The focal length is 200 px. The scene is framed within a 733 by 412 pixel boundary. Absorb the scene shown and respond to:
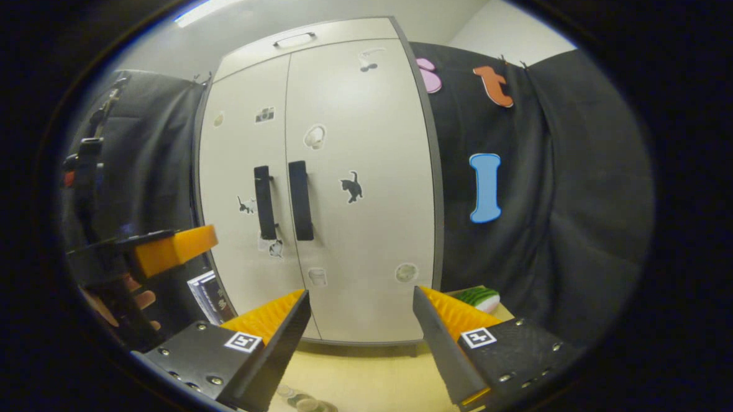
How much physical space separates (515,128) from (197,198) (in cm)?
112.8

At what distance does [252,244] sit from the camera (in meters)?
0.362

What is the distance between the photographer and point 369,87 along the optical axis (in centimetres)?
30.2

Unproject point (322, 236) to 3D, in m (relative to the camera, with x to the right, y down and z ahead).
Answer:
(-0.079, 0.062, 0.347)

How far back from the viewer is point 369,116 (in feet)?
1.020

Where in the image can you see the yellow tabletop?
(369, 378)

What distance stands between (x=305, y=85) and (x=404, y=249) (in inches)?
15.91

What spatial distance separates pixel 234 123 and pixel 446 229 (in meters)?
0.758

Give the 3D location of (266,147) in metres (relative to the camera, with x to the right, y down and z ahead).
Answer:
(-0.190, -0.128, 0.332)

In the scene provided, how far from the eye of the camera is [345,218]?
1.111 feet

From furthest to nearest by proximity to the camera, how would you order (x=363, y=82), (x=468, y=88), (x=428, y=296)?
(x=468, y=88)
(x=363, y=82)
(x=428, y=296)

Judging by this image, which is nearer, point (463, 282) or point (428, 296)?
point (428, 296)

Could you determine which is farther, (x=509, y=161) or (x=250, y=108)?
(x=509, y=161)

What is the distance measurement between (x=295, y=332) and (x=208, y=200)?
425mm

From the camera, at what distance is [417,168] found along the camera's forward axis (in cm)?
31.7

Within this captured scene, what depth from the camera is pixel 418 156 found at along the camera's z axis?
1.029ft

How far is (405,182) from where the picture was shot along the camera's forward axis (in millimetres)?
322

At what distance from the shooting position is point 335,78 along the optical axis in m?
0.303
